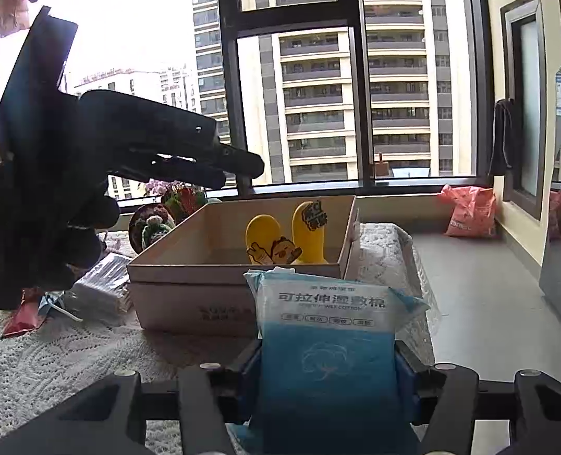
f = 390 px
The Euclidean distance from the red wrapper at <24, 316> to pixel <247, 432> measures 42 centimeters.
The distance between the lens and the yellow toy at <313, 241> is 35 centimeters.
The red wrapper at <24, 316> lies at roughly 39 centimeters from the camera.
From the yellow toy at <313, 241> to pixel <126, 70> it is 224 centimeters.
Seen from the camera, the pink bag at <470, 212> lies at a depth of 175 centimeters.
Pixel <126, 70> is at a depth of 211 centimeters.
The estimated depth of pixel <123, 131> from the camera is 20 centimeters.
